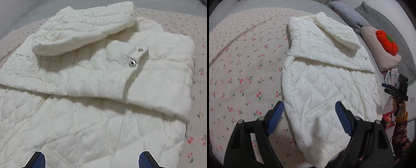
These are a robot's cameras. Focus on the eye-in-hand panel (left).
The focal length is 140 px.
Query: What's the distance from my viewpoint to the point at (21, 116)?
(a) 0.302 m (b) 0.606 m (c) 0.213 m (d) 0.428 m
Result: c
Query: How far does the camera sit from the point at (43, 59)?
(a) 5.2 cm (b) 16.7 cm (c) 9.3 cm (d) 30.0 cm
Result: d
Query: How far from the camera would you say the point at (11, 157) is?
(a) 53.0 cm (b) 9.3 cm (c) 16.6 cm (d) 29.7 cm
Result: c
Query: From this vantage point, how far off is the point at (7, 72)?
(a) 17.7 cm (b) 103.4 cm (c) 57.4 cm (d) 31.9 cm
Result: d
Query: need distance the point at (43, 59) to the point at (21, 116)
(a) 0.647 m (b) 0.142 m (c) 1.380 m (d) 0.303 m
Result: b
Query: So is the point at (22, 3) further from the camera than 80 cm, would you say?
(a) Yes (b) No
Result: a
